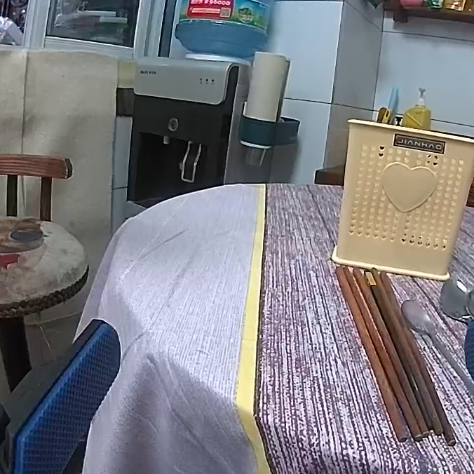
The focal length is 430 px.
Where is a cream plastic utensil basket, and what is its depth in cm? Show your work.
Position in the image: (405, 191)
Edge pixels: (343, 191), (462, 210)
Span in the image = √((462 − 343)² + (210 − 191)²) = 121 px
Real span ≈ 12.7 cm
Distance = focal length × real span ÷ span in the image = 430 × 12.7 ÷ 121 = 45.1 cm
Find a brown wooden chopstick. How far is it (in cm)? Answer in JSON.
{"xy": [347, 285], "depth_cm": 39.4}
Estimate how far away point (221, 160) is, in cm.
103.0
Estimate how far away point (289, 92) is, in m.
1.207
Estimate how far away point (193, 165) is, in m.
1.068
